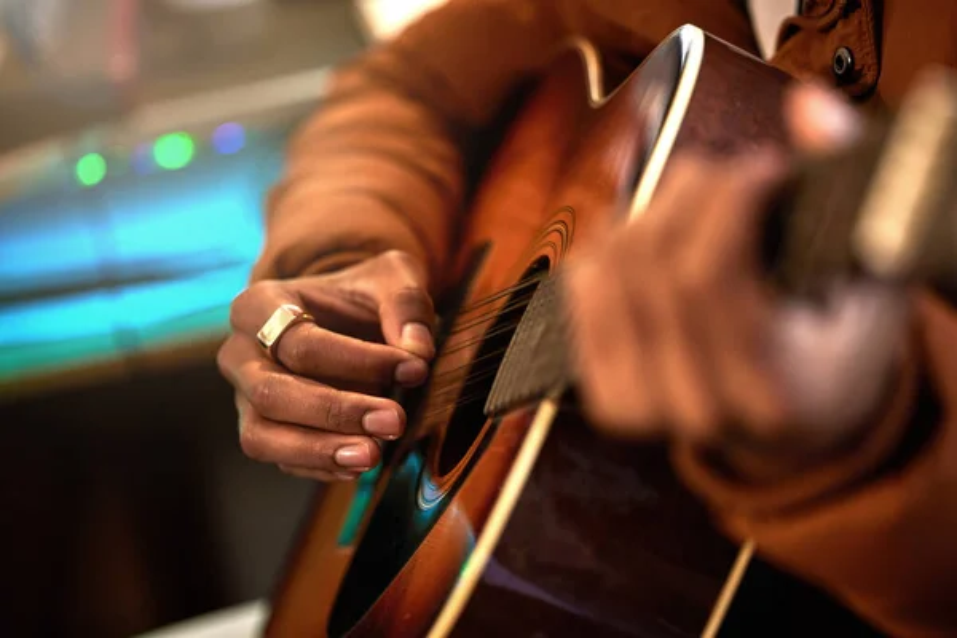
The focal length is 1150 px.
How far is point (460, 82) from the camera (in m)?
0.613
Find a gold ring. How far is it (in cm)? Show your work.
Location: (279, 327)
Opposite edges: (263, 346), (299, 307)
Apparent size = √((299 - 263)² + (346 - 307)²) = 53 px
Physical size ≈ 2.2 cm
Depth = focal length · physical size / apparent size = 1150 · 2.2 / 53 = 47.7 cm
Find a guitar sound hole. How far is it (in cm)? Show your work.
Location: (485, 372)
Opposite edges: (441, 476), (539, 259)
Apparent size = √((539 - 441)² + (476 - 259)²) = 238 px
Physical size ≈ 9.4 cm
Depth = focal length · physical size / apparent size = 1150 · 9.4 / 238 = 45.4 cm
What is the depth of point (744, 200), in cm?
32.5
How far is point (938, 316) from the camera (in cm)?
33.0
